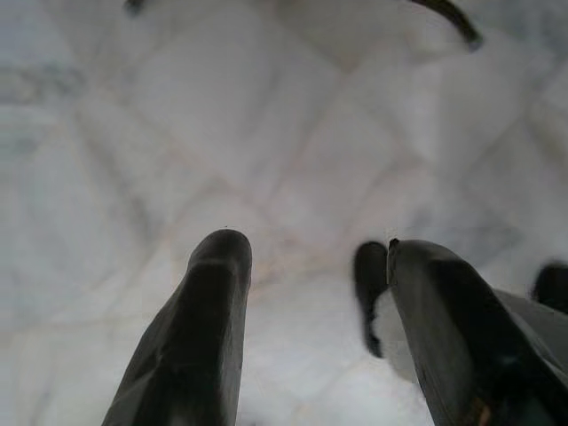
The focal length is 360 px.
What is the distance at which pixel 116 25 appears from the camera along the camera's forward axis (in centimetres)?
82.6

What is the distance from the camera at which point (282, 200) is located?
0.666 m

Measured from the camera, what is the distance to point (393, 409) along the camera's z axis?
636 mm

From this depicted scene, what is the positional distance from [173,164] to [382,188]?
397mm

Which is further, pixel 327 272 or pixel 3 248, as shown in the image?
pixel 3 248

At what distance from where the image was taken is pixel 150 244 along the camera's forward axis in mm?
678

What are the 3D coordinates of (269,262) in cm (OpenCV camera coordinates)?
(-3.1, 9.4, 66.3)

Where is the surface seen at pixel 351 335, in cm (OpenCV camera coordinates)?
(11.9, 22.4, 64.7)

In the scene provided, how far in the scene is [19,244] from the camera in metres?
0.765

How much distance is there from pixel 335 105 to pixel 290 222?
0.237 m

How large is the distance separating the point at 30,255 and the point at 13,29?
21.35 inches

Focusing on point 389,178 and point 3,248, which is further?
point 3,248

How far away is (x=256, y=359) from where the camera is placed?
659 millimetres

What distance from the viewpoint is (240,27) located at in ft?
2.649

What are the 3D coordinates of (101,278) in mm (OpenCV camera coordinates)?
(-359, 131, 695)

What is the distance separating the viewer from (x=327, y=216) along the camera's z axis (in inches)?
25.94

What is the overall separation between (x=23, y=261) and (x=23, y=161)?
22.3cm

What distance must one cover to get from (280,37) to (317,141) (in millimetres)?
276

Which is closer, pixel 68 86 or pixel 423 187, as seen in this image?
pixel 423 187

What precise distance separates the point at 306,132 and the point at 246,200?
0.170 meters

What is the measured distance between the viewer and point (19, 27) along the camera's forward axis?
0.847 meters
